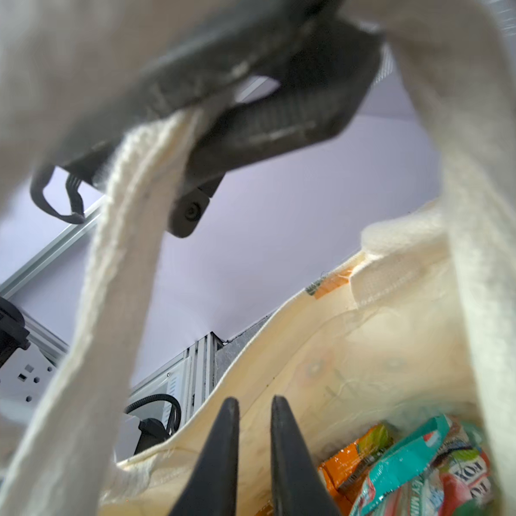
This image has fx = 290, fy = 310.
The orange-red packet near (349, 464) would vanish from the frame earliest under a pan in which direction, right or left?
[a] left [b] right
a
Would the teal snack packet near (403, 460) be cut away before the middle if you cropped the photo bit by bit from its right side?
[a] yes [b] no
a
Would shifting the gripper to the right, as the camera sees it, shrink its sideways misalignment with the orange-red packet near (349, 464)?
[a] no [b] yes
b
